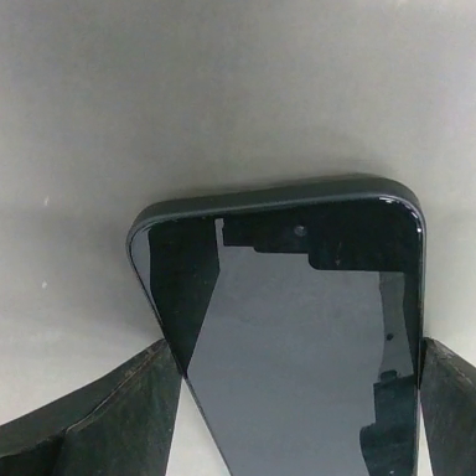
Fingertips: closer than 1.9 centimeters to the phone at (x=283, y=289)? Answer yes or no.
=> No
